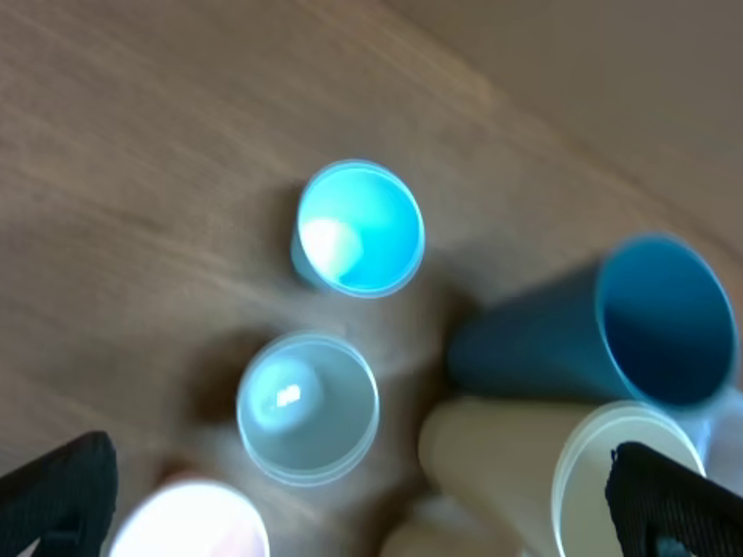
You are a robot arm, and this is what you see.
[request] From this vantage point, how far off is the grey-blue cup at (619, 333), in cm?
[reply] 31.6cm
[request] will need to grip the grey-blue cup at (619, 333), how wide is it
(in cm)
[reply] 7.1cm
